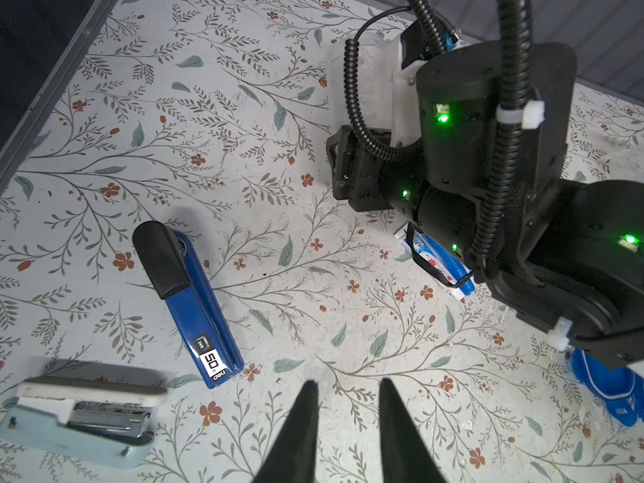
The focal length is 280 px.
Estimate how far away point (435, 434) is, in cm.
29.3
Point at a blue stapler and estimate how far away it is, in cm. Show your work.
Pixel: (165, 252)
Edge pixels: (151, 221), (227, 378)
Span in pixels = sqrt((227 - 151)^2 + (378 - 221)^2) = 174 px
Real span ≈ 14.4 cm
Distance from the camera = focal length * real span / span in pixels = 280 * 14.4 / 174 = 23.2 cm
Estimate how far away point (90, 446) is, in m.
0.212
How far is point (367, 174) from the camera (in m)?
0.228
